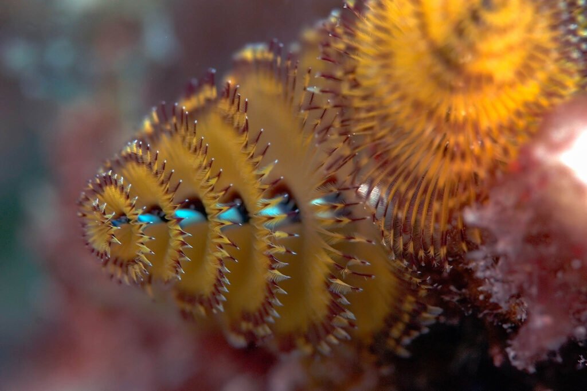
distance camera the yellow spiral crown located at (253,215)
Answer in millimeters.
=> Approximately 31 mm.
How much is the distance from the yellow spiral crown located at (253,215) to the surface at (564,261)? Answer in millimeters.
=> approx 14 mm
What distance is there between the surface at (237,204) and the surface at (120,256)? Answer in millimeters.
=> I get 6 mm.
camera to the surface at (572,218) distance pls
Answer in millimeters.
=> Around 25 mm.
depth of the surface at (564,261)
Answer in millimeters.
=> The depth is 25 mm.
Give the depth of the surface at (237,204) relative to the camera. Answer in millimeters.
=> The surface at (237,204) sits about 31 mm away.
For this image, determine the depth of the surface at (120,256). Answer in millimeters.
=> Around 31 mm.
